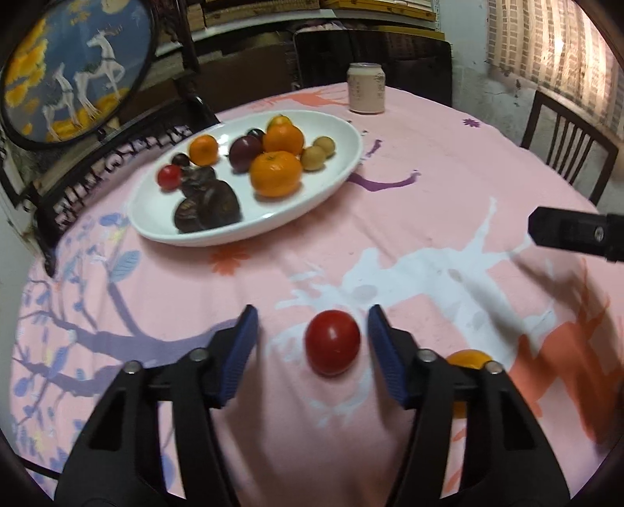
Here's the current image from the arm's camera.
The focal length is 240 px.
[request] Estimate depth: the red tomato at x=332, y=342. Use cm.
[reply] 10.3
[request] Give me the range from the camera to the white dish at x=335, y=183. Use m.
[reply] 0.165
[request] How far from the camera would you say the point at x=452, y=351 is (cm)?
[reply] 11.1
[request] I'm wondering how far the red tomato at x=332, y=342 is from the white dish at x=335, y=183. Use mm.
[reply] 108
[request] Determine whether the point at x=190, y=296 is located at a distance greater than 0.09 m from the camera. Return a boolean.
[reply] True
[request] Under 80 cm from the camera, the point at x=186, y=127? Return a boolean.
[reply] True
